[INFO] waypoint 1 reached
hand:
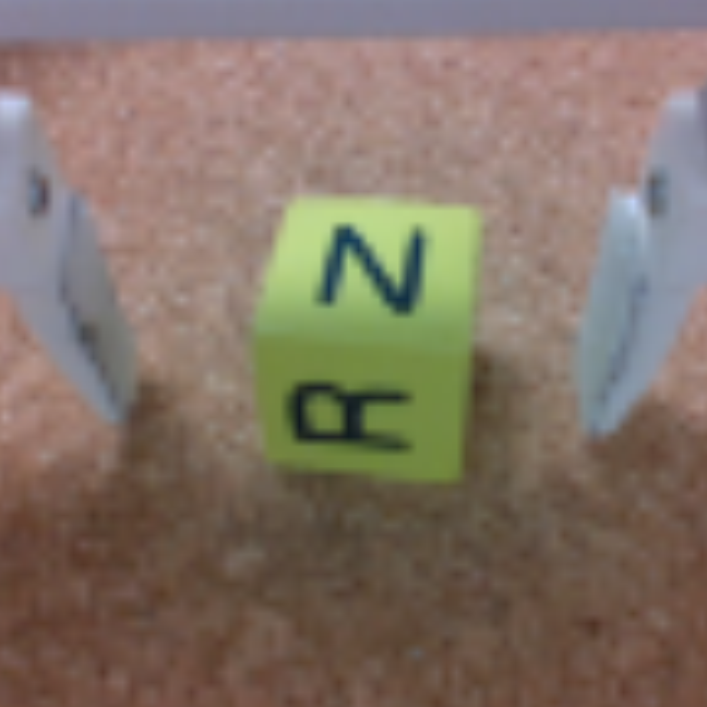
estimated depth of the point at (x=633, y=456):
18.0 centimetres
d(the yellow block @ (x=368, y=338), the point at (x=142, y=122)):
13.0 centimetres
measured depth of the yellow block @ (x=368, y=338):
15.7 centimetres
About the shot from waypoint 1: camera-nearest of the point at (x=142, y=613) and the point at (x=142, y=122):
The point at (x=142, y=613)
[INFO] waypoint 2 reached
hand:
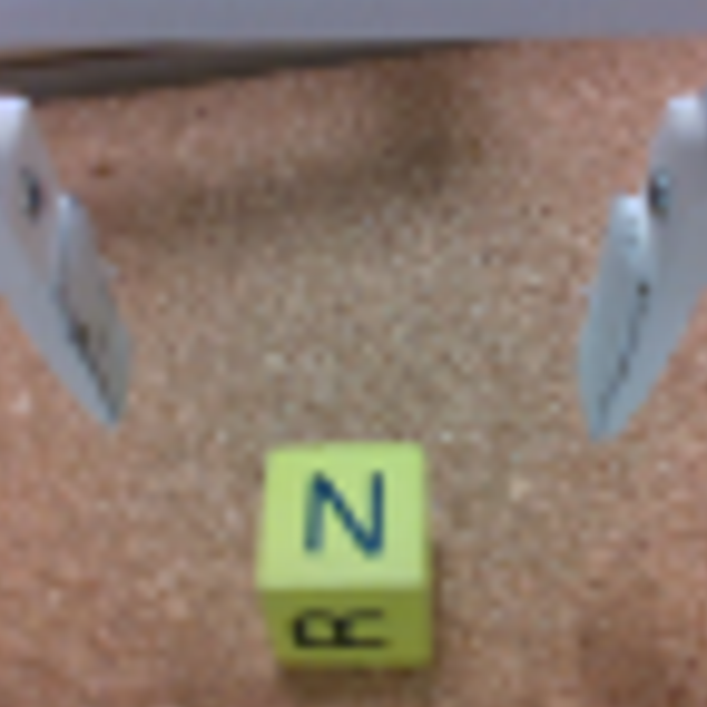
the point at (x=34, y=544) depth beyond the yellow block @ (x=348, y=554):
4.7 centimetres
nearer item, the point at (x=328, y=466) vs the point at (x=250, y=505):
The point at (x=328, y=466)
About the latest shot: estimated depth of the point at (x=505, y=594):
23.2 centimetres
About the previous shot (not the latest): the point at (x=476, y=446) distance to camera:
18.4 centimetres
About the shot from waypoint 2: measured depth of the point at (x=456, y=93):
36.3 centimetres
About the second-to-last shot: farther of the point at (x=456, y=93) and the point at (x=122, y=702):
The point at (x=456, y=93)
